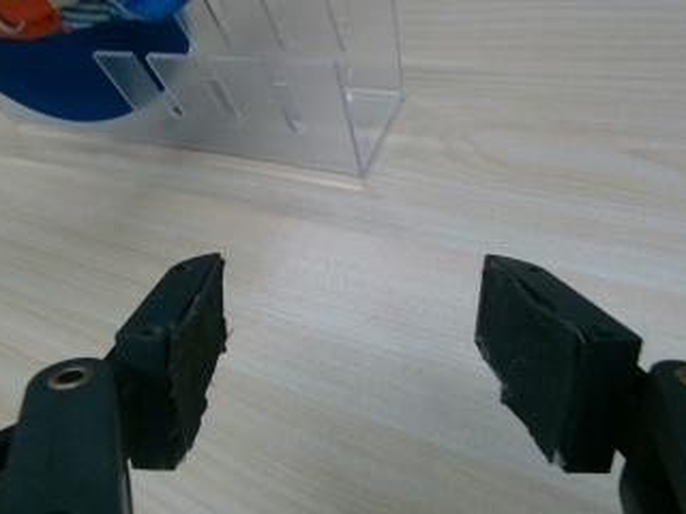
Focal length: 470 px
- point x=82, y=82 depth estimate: 0.243 m
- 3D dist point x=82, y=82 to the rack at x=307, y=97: 0.134 m
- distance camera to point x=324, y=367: 0.188 m
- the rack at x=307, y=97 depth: 0.203 m
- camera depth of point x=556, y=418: 0.075 m
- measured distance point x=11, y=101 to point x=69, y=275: 0.168 m
